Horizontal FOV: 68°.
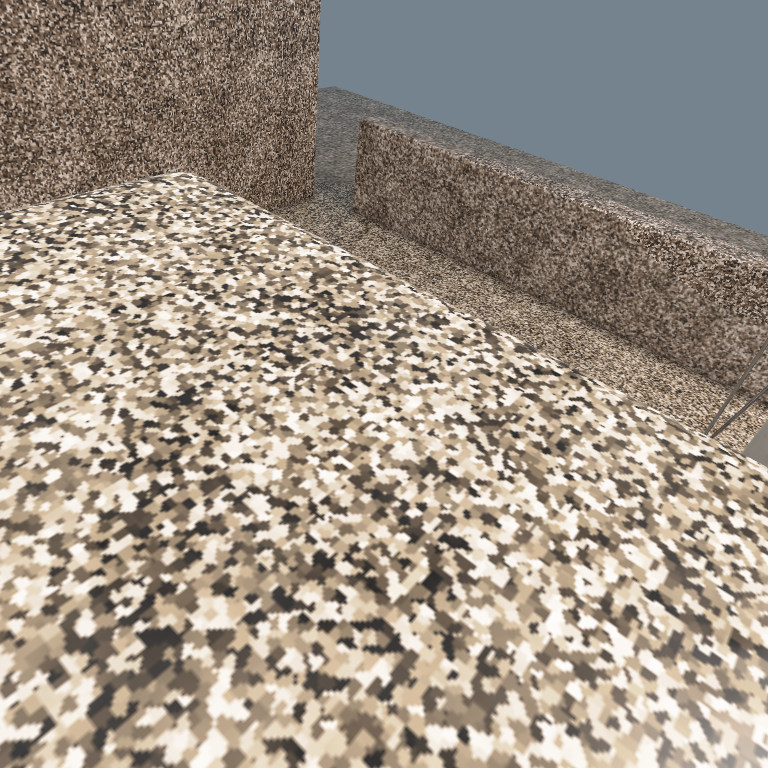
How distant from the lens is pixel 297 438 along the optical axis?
8.52 inches

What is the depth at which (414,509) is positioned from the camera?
0.197 meters

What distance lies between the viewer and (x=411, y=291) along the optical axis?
30.9 cm

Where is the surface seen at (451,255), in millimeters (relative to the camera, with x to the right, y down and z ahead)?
(243, -462, 2028)

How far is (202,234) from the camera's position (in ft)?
1.089

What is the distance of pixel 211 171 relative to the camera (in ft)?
6.119

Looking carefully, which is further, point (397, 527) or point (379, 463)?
point (379, 463)

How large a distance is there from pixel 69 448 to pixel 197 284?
0.118m

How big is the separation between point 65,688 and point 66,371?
0.426 ft

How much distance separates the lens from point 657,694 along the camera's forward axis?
15.8 centimetres

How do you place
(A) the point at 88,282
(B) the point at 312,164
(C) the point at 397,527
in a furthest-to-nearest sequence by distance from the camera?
(B) the point at 312,164 > (A) the point at 88,282 > (C) the point at 397,527

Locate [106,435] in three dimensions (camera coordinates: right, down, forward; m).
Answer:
(-0.102, 0.019, 0.207)

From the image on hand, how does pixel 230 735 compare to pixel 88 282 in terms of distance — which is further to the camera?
pixel 88 282

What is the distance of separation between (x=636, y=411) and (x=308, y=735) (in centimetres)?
18.8

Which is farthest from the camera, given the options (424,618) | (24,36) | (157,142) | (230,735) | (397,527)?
(157,142)

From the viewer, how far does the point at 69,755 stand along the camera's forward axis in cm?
13.2

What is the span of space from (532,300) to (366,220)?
74.4 cm

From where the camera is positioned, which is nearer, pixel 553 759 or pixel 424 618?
pixel 553 759

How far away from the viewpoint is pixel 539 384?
25.9 centimetres

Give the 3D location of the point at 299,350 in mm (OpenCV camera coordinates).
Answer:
(-39, -15, 258)

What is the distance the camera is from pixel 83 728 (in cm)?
13.6

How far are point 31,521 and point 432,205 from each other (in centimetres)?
194.8

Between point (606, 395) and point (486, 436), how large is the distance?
0.227 ft
